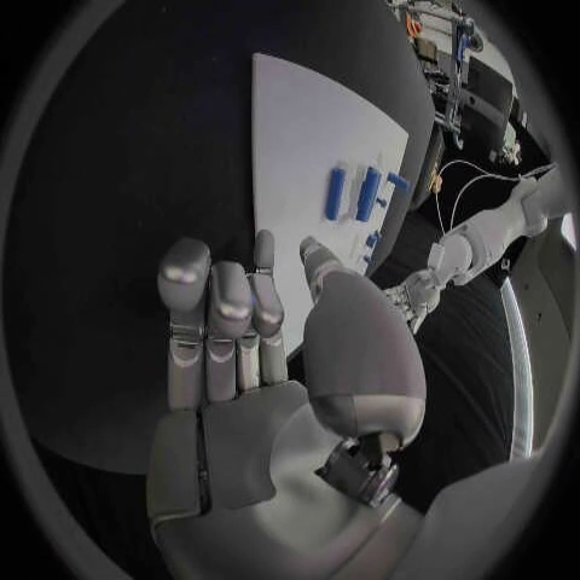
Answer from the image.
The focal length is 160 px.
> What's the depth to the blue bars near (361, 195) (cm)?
I'd say 18.9 cm.
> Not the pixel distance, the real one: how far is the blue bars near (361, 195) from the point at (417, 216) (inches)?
Estimated: 109.4 in.
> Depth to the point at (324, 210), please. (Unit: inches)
Roughly 7.4 in from the viewpoint.
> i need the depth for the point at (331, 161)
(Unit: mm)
Maybe 152 mm.
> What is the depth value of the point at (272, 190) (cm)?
It's 12.9 cm away.
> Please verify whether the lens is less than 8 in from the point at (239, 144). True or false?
true
